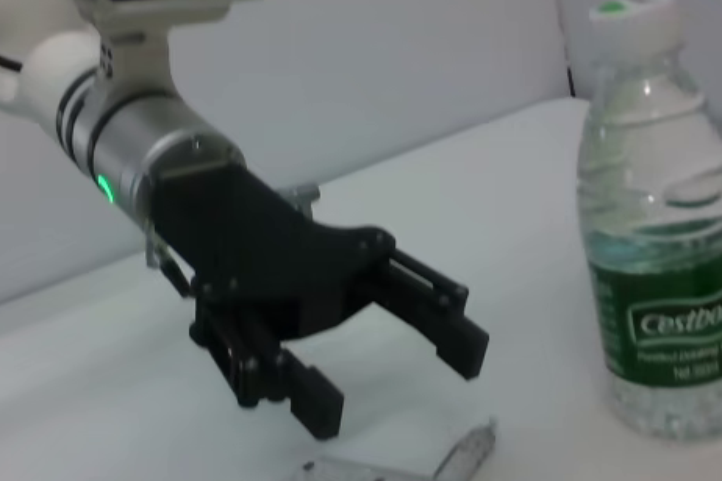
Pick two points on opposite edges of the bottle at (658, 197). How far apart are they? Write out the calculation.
Physical size ≈ 17.4 cm
Edge pixels: (632, 1), (690, 439)
Size in pixels = √((690 - 632)² + (439 - 1)²) = 442 px
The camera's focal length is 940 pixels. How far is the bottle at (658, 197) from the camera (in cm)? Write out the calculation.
Depth = focal length · physical size / size in pixels = 940 · 17.4 / 442 = 37.0 cm
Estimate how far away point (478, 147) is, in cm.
83.8
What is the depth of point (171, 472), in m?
0.487
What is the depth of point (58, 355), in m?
0.678
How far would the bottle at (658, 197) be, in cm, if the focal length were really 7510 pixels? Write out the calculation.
Depth = focal length · physical size / size in pixels = 7510 · 17.4 / 442 = 295.6 cm
